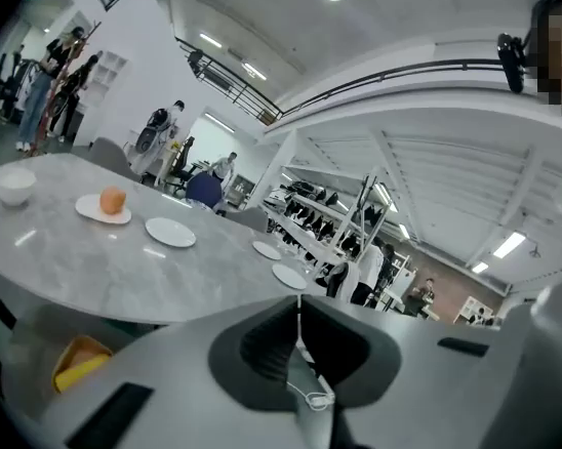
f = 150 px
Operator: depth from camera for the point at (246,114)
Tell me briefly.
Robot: Roughly 440.1 cm from the viewpoint.
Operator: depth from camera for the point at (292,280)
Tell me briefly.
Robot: Roughly 59.2 cm from the viewpoint.
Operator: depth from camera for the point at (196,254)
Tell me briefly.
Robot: Roughly 42.1 cm from the viewpoint.
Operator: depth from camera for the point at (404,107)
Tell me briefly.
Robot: Roughly 98.8 cm from the viewpoint.
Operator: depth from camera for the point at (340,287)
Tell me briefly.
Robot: Roughly 120.4 cm from the viewpoint.
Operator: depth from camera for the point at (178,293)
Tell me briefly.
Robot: Roughly 26.5 cm from the viewpoint.
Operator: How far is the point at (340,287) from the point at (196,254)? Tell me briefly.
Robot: About 117.3 cm, straight-line.
